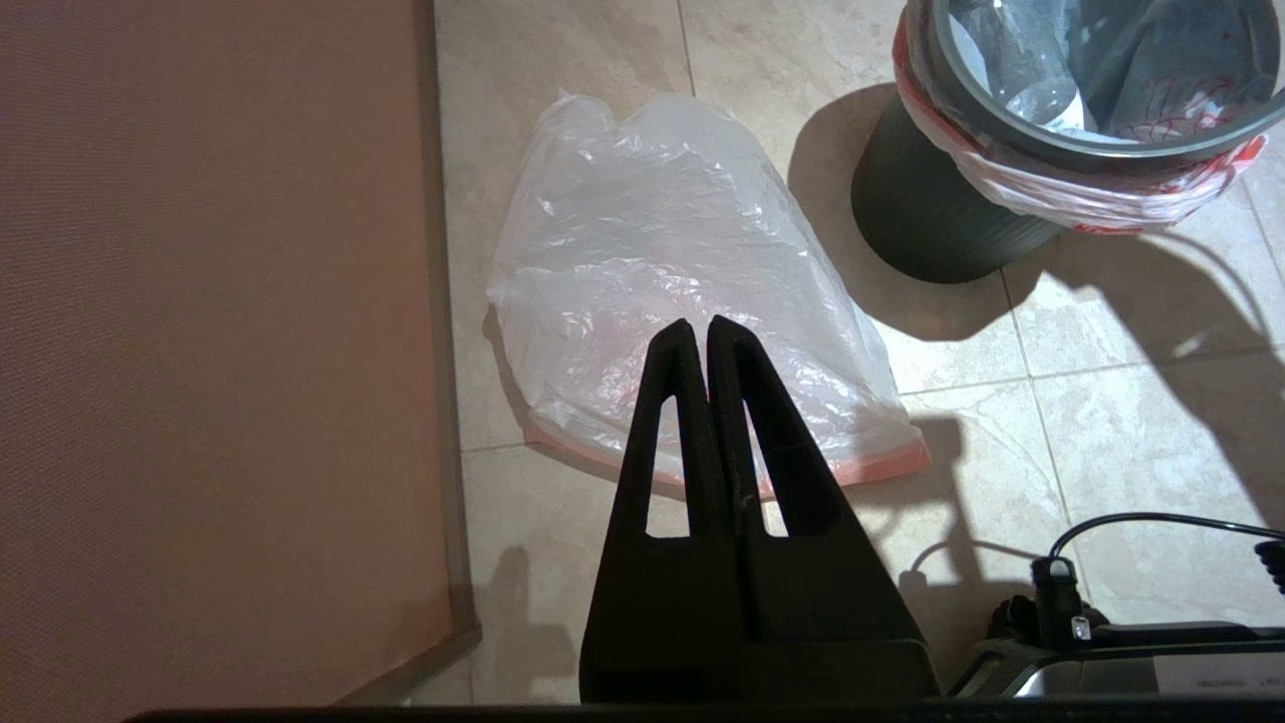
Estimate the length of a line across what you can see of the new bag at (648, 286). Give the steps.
Physical size ~ 31.6 cm
Endpoints: (487, 282), (845, 291)
Size in pixels = sqrt((845 - 487)**2 + (291 - 282)**2) = 358 px
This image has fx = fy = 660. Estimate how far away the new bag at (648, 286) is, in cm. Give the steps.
Depth = focal length * physical size / size in pixels = 660 * 31.6 / 358 = 58.3 cm
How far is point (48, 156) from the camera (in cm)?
23.8
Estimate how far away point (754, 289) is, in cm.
57.4
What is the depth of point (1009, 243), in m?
0.599
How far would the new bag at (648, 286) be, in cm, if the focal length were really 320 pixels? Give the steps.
Depth = focal length * physical size / size in pixels = 320 * 31.6 / 358 = 28.2 cm
